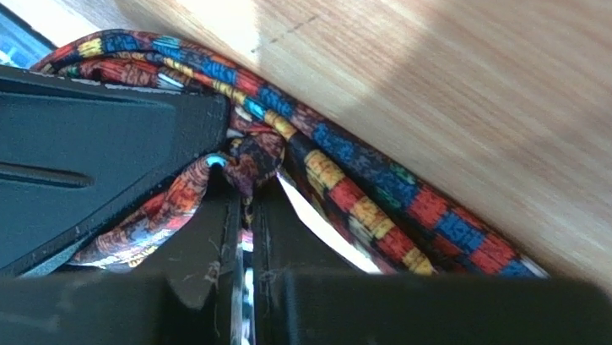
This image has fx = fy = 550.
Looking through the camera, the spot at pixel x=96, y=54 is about 13.6 cm away.
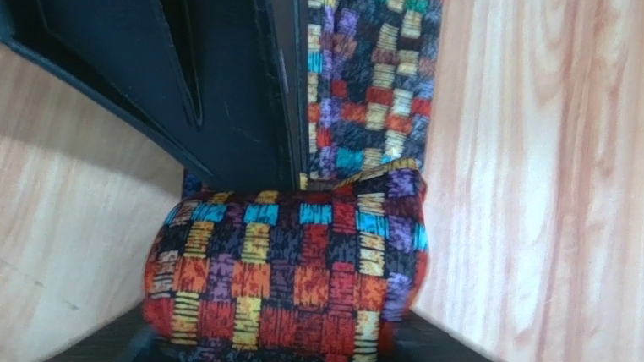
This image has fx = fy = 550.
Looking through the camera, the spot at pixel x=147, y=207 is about 15.6 cm away.
